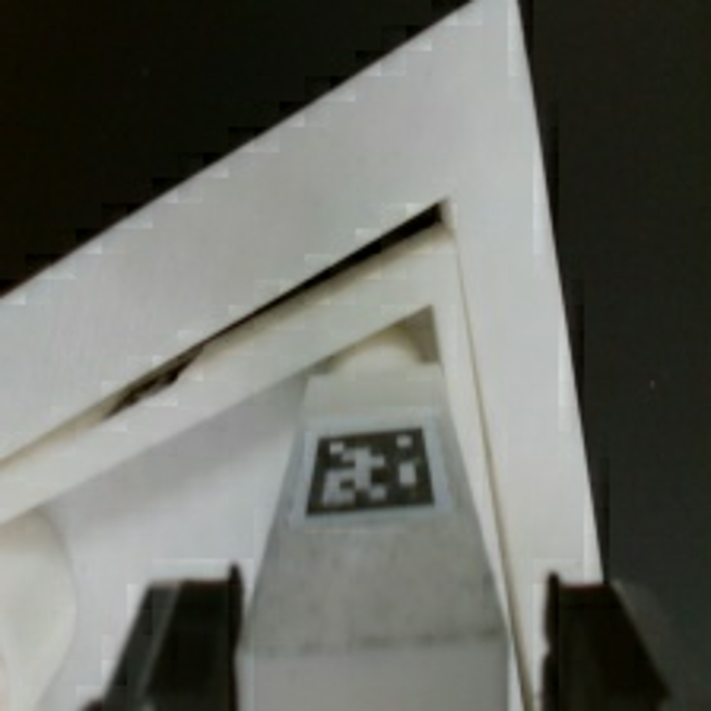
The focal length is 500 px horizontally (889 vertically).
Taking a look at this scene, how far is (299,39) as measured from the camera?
0.436ft

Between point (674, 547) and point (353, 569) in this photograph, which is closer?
point (353, 569)

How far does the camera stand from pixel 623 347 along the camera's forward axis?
0.14m

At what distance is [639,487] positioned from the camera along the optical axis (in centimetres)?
14.7

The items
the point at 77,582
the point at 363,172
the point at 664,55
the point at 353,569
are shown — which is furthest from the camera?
the point at 77,582

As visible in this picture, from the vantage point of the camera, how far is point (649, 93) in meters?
0.13

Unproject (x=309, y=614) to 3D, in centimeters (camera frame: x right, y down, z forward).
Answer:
(-0.7, 1.9, 6.4)

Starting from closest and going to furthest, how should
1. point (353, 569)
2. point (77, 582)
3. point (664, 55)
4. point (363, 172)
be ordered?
1. point (353, 569)
2. point (363, 172)
3. point (664, 55)
4. point (77, 582)

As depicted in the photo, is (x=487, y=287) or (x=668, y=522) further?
(x=668, y=522)

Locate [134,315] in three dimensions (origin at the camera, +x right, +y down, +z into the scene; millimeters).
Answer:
(-52, -4, 117)

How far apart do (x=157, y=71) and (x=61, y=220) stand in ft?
0.12

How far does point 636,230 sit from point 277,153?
0.318 feet

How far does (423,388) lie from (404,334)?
0.59 inches

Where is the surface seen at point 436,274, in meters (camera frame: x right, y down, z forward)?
(0.017, -0.009, 0.112)

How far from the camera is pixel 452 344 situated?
114 millimetres

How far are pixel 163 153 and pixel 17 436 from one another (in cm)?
5.4

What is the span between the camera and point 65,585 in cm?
15.3

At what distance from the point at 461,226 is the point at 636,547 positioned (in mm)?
85

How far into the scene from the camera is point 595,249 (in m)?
0.14

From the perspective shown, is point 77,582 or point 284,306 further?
point 77,582

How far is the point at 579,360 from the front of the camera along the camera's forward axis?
14.2 centimetres

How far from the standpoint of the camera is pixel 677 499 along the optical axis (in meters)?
0.15

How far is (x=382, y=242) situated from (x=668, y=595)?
0.355 feet
